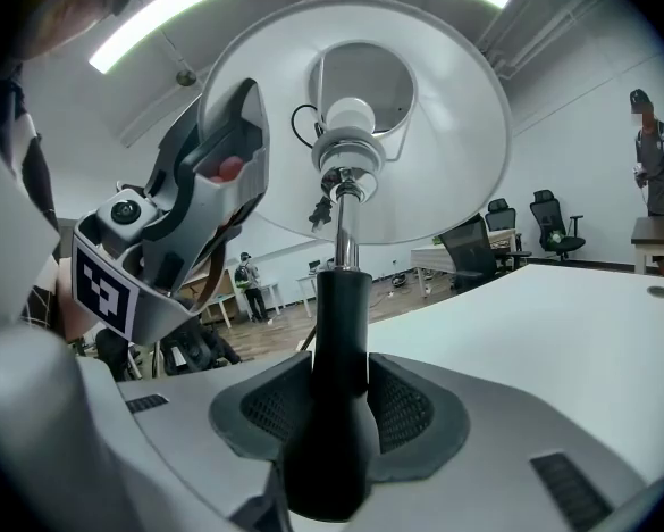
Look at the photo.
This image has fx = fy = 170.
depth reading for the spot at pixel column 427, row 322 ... 39 cm.
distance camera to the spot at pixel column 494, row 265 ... 115 cm.
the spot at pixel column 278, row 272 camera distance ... 430 cm.
